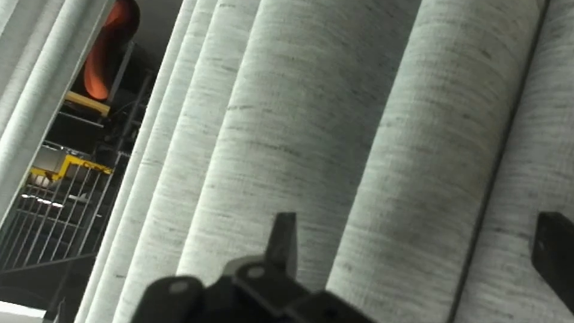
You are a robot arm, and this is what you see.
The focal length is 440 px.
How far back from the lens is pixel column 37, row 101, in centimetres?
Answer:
175.4 cm
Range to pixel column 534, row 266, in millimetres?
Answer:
150 mm
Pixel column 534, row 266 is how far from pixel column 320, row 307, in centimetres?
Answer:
10.0 cm
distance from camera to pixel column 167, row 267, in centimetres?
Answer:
26.7 cm
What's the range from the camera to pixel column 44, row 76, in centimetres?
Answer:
176.6 cm
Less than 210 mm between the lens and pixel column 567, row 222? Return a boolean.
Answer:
True
